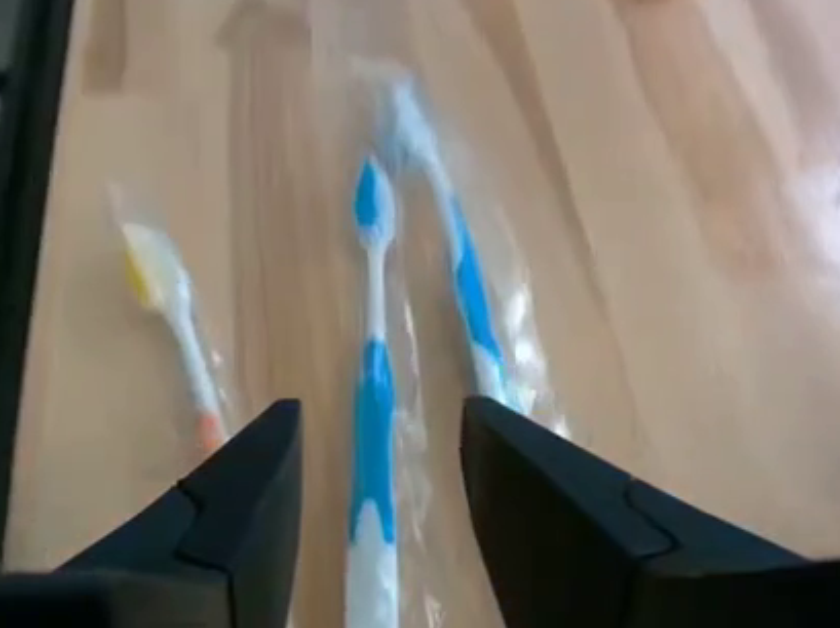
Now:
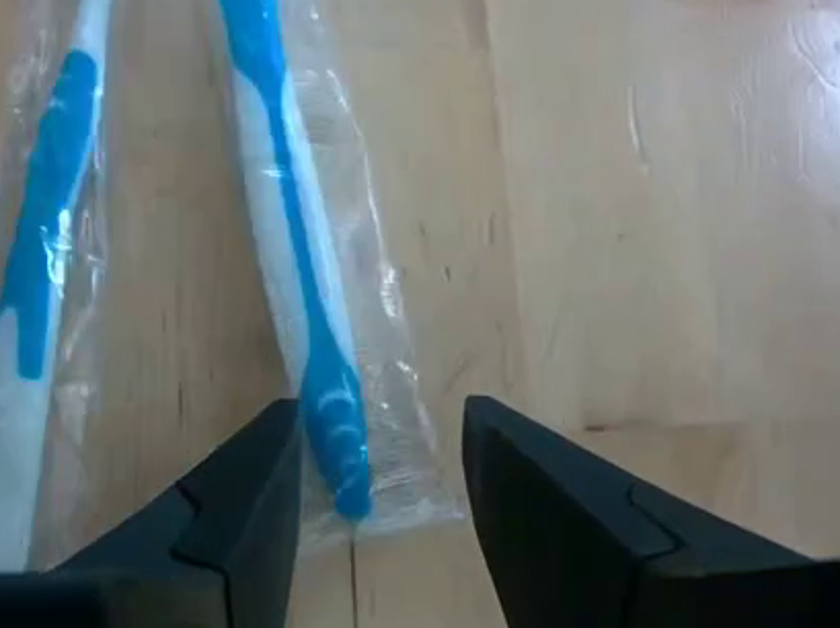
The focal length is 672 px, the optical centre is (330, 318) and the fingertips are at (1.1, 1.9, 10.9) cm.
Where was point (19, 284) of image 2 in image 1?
[372, 485]
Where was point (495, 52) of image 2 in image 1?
[615, 322]
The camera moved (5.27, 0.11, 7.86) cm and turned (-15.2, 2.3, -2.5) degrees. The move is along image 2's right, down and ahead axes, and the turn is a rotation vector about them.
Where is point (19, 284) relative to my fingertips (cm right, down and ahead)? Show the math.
Match in image 1: (372, 485)
Lens distortion: small
Without the rotation = (372, 485) rotated by (15.2, -2.3, 2.5) degrees = (341, 304)
Shift in x = 341 - 19 = 322 px
Pixels from centre = 341 - 330 = 11 px
Depth = (focal length × move right - pixels from centre × move ahead) / shift = (672 × 5.27 - 11 × 7.86) / 322 = (3541.44 - 86.46) / 322 = 3454.98 / 322 = 10.7 cm
Right of the camera = (x - centre x) × depth / focal length = (19 - 330) × 10.7 / 672 = -5.0 cm
Down from the camera = (y - centre y) × depth / focal length = (284 - 318) × 10.7 / 672 = -0.5 cm
Offset = (right, down, depth) - fingertips = (-5.0, -0.5, 10.7) - (1.1, 1.9, 10.9) = (-6.1, -2.4, -0.2) cm
Between the fingers? no
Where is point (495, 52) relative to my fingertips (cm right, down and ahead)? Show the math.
Match in image 1: (615, 322)
Lens distortion: small
Without the rotation = (615, 322) rotated by (15.2, -2.3, 2.5) degrees = (596, 153)
Shift in x = 596 - 495 = 101 px
Pixels from centre = 596 - 330 = 266 px
Depth = (focal length × move right - pixels from centre × move ahead) / shift = (672 × 5.27 - 266 × 7.86) / 101 = (3541.44 - 2090.76) / 101 = 1450.68 / 101 = 14.4 cm
Right of the camera = (x - centre x) × depth / focal length = (495 - 330) × 14.4 / 672 = 3.5 cm
Down from the camera = (y - centre y) × depth / focal length = (52 - 318) × 14.4 / 672 = -5.7 cm
Offset = (right, down, depth) - fingertips = (3.5, -5.7, 14.4) - (1.1, 1.9, 10.9) = (2.4, -7.6, 3.5) cm
Between the fingers? no
